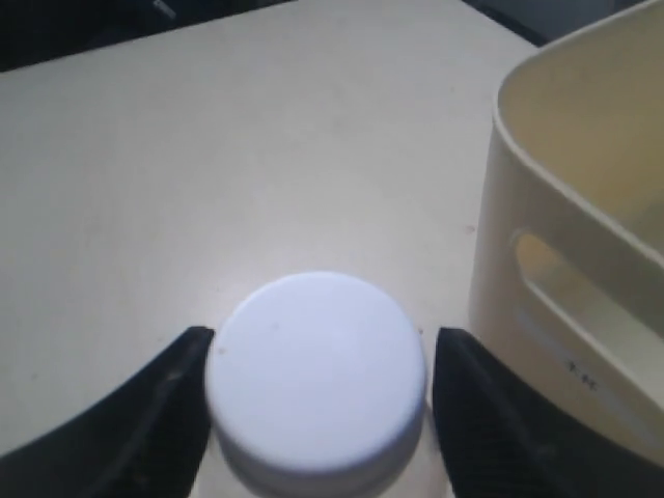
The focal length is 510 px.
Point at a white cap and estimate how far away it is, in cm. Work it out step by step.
Pixel: (316, 368)
Edge pixels: (205, 385), (425, 385)
Size in pixels = 425 - 205 = 220 px
True size ≈ 3.9 cm
Distance = focal length · true size / size in pixels = 510 · 3.9 / 220 = 9.0 cm
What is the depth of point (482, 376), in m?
0.094
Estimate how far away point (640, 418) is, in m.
0.181
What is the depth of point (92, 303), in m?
0.324
